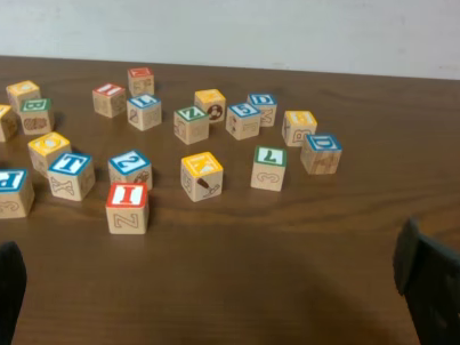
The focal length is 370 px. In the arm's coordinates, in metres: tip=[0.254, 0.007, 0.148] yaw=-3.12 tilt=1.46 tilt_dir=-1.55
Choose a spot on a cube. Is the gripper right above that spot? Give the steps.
Cube: pixel (202, 171)
Where the gripper would land: below the image
Gap right in the image: about -0.002 m
Gap up in the image: about 0.203 m
Image right, in the arm's axes = (cos(yaw), sin(yaw)) = (cos(-3.12), sin(-3.12)) = (-1.000, -0.022)
Image up, in the arm's axes = (-sin(yaw), cos(yaw)) = (0.022, -1.000)
Move = gap right * image right + gap up * image up = -0.002 * (-1.000, -0.022) + 0.203 * (0.022, -1.000) = (0.006, -0.203) m
Goal = tip + move = (0.254, 0.007) + (0.006, -0.203) = (0.260, -0.196) m
Length of the move = sqrt(0.006^2 + (-0.203)^2) = 0.203 m
Lined up (within 0.02 m)? 0.203 >= 0.02, so no
